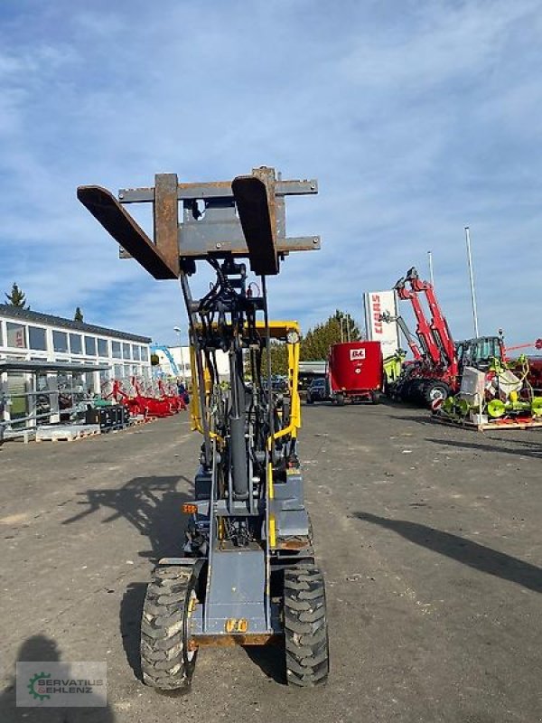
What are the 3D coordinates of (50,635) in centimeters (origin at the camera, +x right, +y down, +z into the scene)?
(-173, 214, 505)

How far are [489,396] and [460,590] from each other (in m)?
14.1

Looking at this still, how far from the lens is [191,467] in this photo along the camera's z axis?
13508 millimetres

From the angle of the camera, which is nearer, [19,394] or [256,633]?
[256,633]

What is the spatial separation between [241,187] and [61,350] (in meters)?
31.1

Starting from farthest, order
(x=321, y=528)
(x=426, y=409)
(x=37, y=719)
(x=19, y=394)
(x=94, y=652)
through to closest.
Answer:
(x=426, y=409) > (x=19, y=394) > (x=321, y=528) > (x=94, y=652) > (x=37, y=719)

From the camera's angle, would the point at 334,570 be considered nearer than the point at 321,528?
Yes

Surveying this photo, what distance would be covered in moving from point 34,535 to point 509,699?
6432mm

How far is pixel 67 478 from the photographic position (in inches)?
525

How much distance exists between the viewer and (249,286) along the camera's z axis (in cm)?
468

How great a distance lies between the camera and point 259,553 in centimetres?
457

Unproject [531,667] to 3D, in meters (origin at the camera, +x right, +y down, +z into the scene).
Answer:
(1.68, 1.97, 4.18)

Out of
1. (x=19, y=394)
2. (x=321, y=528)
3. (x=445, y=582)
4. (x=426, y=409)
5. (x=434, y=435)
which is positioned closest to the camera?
(x=445, y=582)

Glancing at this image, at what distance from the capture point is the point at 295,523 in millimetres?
5316

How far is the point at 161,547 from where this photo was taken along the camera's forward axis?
292 inches

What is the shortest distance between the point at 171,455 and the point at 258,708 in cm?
1254

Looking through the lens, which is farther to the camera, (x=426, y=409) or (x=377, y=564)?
(x=426, y=409)

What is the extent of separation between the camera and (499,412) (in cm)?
1838

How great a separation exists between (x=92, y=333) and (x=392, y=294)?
2241 cm

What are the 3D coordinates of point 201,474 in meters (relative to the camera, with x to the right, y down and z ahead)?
(-0.61, 1.01, 5.76)

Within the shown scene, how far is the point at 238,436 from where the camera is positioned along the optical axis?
4.68 m

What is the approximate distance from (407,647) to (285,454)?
187cm

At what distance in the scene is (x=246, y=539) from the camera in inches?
191
